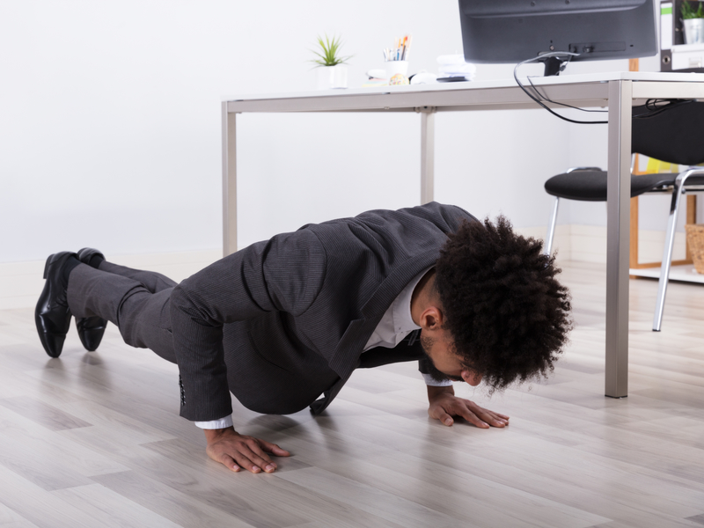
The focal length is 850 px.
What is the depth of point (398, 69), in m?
2.574
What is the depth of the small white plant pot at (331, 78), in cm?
260.2
